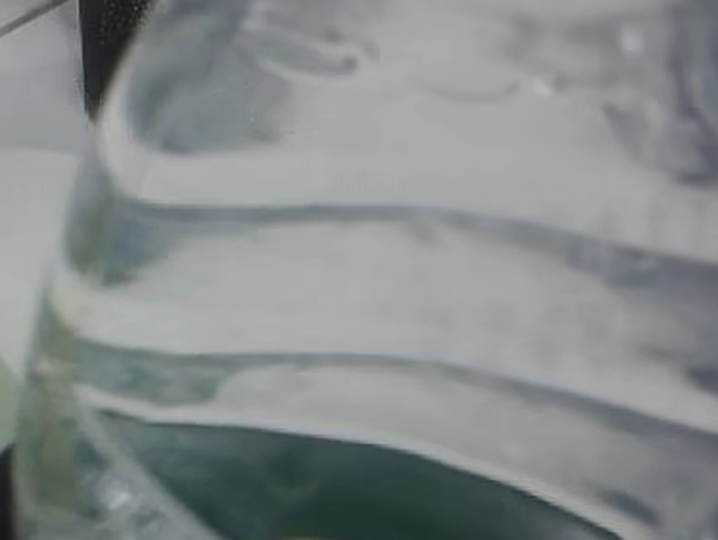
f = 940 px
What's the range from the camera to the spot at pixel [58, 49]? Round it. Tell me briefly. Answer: Estimated at 32 centimeters.
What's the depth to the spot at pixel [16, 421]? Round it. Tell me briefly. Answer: It's roughly 20 centimeters from the lens.
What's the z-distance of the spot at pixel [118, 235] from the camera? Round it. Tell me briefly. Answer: Around 24 centimeters.
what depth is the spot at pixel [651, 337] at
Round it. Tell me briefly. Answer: Roughly 24 centimeters from the viewpoint.
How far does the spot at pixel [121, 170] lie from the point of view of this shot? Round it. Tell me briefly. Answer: 26 centimeters from the camera.
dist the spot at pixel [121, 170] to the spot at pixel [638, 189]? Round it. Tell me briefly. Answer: About 16 centimeters, straight-line.
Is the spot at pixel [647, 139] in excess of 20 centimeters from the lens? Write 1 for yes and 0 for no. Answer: 1
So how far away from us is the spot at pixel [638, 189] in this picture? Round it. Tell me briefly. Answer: The depth is 30 centimeters.
